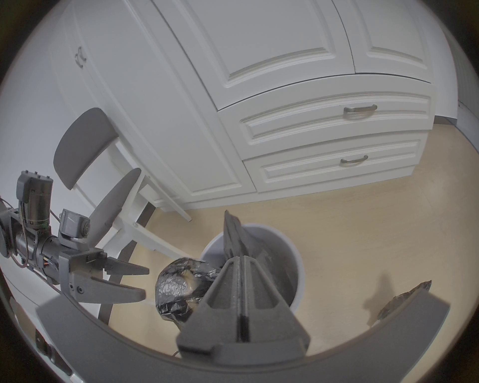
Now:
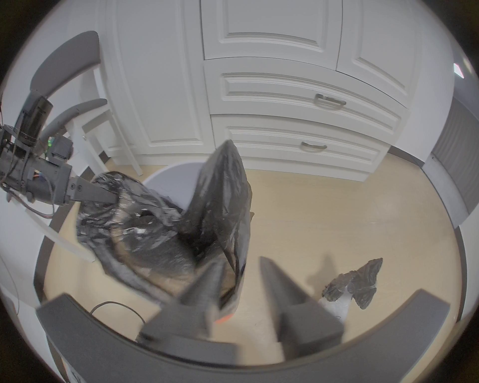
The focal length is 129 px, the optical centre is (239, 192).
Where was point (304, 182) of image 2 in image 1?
[351, 197]
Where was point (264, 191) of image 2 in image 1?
[312, 219]
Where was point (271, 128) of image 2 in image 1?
[306, 156]
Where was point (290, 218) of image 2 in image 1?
[343, 244]
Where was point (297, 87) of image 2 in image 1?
[322, 108]
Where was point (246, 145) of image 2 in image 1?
[285, 178]
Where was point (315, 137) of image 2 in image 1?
[353, 151]
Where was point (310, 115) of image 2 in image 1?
[343, 132]
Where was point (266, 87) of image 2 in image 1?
[289, 119]
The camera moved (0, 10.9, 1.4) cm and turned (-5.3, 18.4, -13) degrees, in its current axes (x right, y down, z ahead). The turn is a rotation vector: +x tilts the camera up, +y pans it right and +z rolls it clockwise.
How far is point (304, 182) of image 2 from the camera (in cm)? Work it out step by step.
In image 1: (351, 197)
Lens distortion: too large to triangulate
Depth by eye ≈ 55.1 cm
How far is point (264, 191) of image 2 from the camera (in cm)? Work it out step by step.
In image 1: (312, 219)
Lens distortion: too large to triangulate
Depth by eye ≈ 52.2 cm
